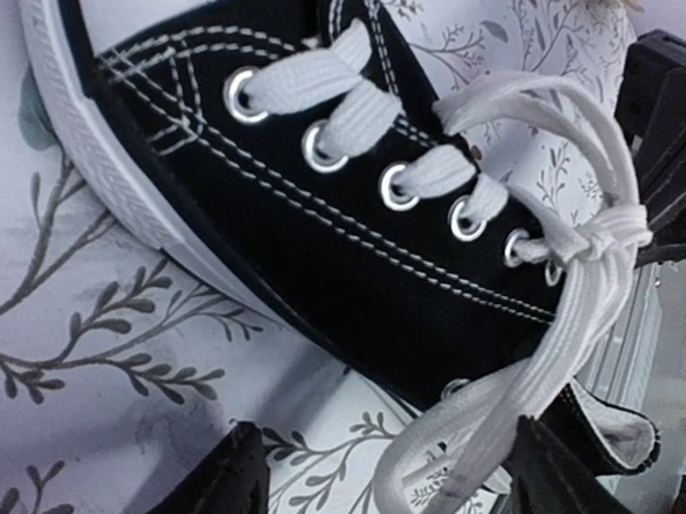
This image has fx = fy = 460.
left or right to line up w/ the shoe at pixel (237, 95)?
left
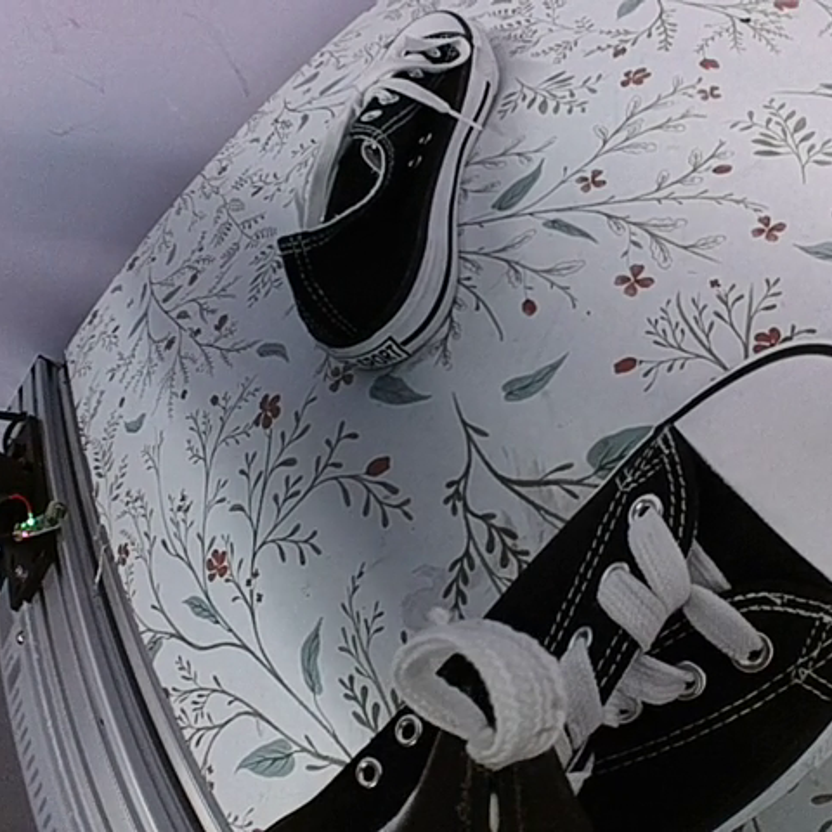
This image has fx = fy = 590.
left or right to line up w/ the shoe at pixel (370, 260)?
left
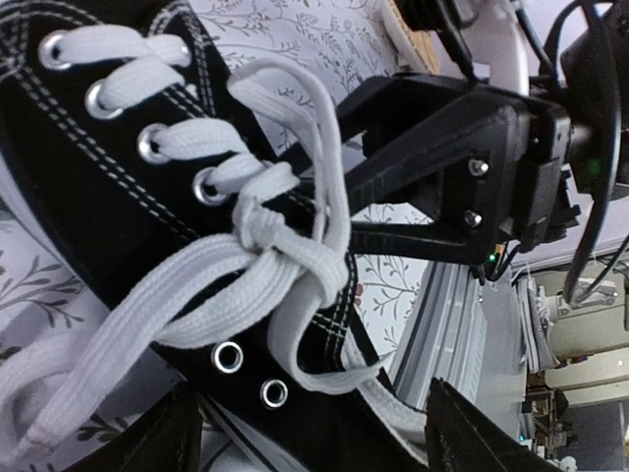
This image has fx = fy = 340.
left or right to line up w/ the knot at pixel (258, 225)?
left
